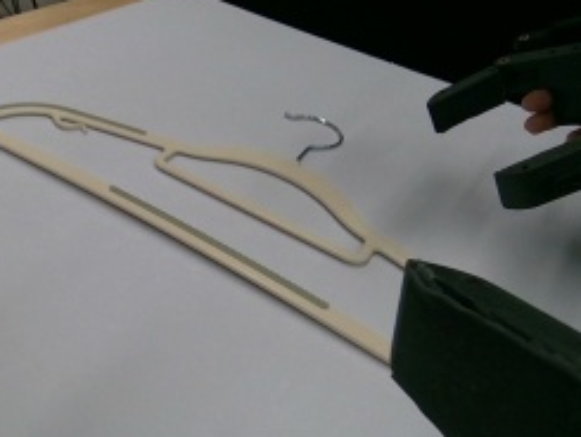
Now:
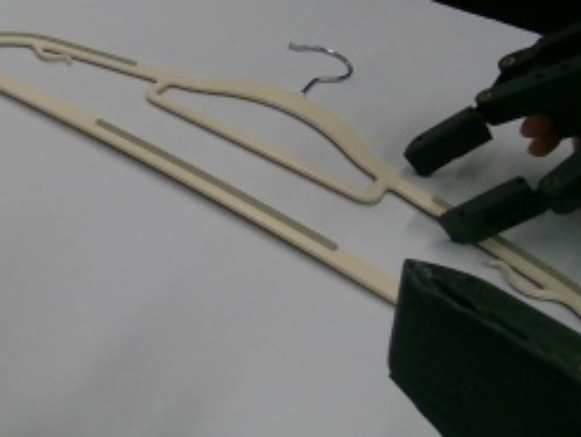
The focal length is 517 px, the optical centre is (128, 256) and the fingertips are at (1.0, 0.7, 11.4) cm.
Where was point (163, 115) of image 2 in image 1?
[170, 180]
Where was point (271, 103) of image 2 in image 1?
[268, 169]
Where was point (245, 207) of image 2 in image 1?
[242, 267]
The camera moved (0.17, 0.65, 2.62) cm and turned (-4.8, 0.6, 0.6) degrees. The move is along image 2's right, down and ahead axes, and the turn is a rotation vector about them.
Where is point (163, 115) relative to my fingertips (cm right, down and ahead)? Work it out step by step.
In image 1: (170, 180)
Lens distortion: small
Without the rotation = (170, 180) rotated by (4.8, -0.6, -0.6) degrees = (164, 135)
Disparity in y = 135 - 115 = 20 px
Pixels from centre = 135 - 256 = -121 px
Depth = (focal length * move down - pixels from centre * move ahead) / disparity = (517 * 0.65 - (-121) * 2.62) / 20 = (336.05 - (-317.02)) / 20 = 653.07 / 20 = 32.7 cm
Right of the camera = (x - centre x) * depth / focal length = (163 - 128) * 32.7 / 517 = 2.2 cm
Down from the camera = (y - centre y) * depth / focal length = (115 - 256) * 32.7 / 517 = -8.9 cm
Offset = (right, down, depth) - fingertips = (2.2, -8.9, 32.7) - (1.0, 0.7, 11.4) = (1.2, -9.6, 21.3) cm
Between the fingers? no
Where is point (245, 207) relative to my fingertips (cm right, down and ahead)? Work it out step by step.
In image 1: (242, 267)
Lens distortion: small
Without the rotation = (242, 267) rotated by (4.8, -0.6, -0.6) degrees = (236, 223)
Disparity in y = 223 - 207 = 16 px
Pixels from centre = 223 - 256 = -33 px
Depth = (focal length * move down - pixels from centre * move ahead) / disparity = (517 * 0.65 - (-33) * 2.62) / 16 = (336.05 - (-86.46)) / 16 = 422.51 / 16 = 26.4 cm
Right of the camera = (x - centre x) * depth / focal length = (245 - 128) * 26.4 / 517 = 6.0 cm
Down from the camera = (y - centre y) * depth / focal length = (207 - 256) * 26.4 / 517 = -2.5 cm
Offset = (right, down, depth) - fingertips = (6.0, -2.5, 26.4) - (1.0, 0.7, 11.4) = (5.0, -3.2, 15.0) cm
Between the fingers? no
